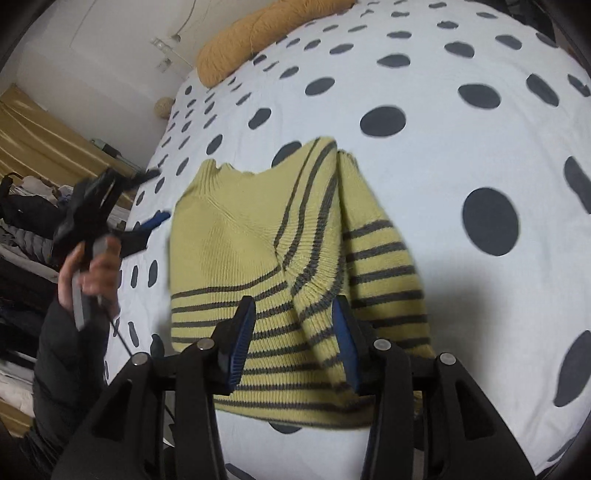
The z-distance from the camera to the spot at pixel <445, 256> is 16.0 centimetres.
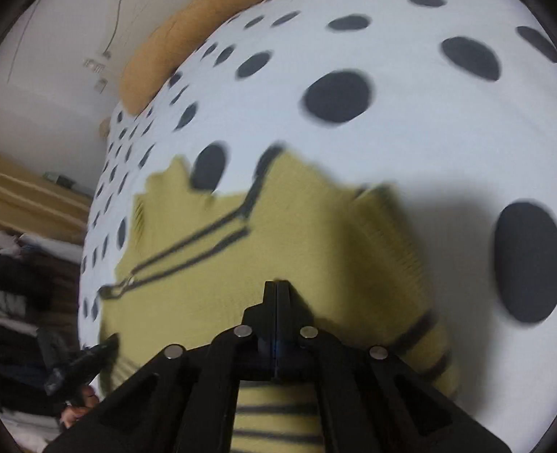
The z-distance from the camera to the spot at pixel <460, 259> is 9.4 centimetres.
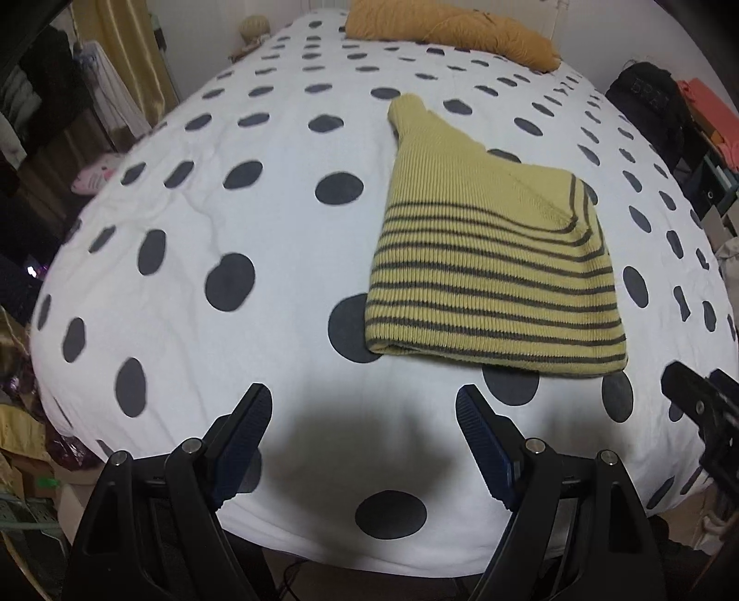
The z-distance from the camera to the spot at pixel <585, 210> is 23.3 centimetres.
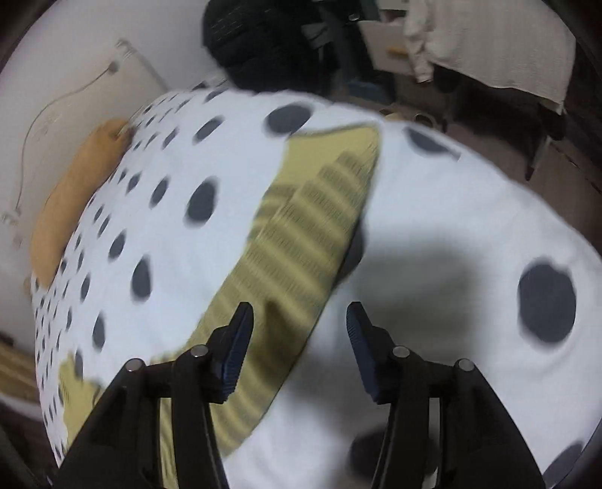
The z-distance from the camera to the spot at pixel <163, 166> is 41.6 centimetres.
